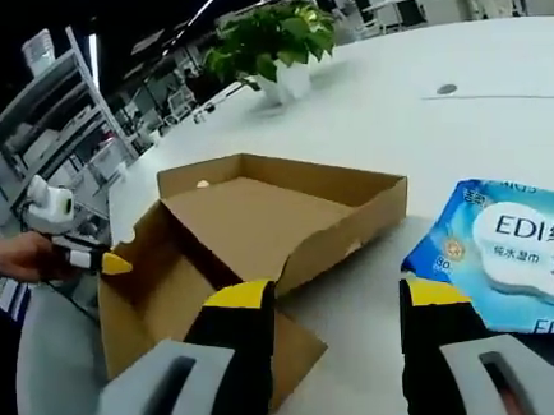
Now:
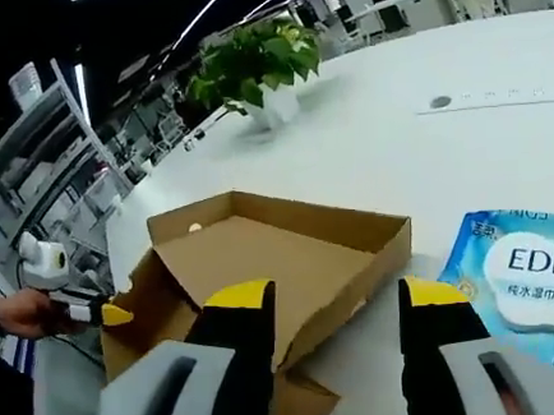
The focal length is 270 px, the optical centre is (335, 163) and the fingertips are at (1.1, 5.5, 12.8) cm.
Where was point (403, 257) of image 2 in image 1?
[398, 214]
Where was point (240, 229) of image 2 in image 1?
[247, 188]
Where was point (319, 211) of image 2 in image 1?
[323, 170]
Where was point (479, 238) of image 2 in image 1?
[470, 205]
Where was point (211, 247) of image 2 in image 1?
[219, 203]
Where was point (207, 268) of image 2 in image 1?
[211, 219]
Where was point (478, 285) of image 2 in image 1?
[465, 244]
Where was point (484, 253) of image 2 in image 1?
[473, 217]
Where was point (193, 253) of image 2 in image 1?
[201, 207]
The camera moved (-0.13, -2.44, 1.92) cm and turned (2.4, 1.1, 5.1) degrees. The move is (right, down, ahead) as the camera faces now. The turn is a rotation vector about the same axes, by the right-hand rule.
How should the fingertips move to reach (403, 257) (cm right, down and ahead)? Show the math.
In image 1: (398, 214)
Lens distortion: too large to triangulate
Estimated depth ≈ 20.6 cm
Right of the camera ≈ 5.5 cm
Down from the camera ≈ 7.7 cm
Offset = (right, down, depth) − fingertips = (5.5, 7.7, 20.6) − (1.1, 5.5, 12.8) = (4.4, 2.2, 7.8) cm
Between the fingers? no
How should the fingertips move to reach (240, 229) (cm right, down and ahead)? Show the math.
In image 1: (247, 188)
Lens distortion: too large to triangulate
Estimated depth ≈ 33.7 cm
Right of the camera ≈ -12.7 cm
Down from the camera ≈ 8.8 cm
Offset = (right, down, depth) − fingertips = (-12.7, 8.8, 33.7) − (1.1, 5.5, 12.8) = (-13.8, 3.3, 20.9) cm
Between the fingers? no
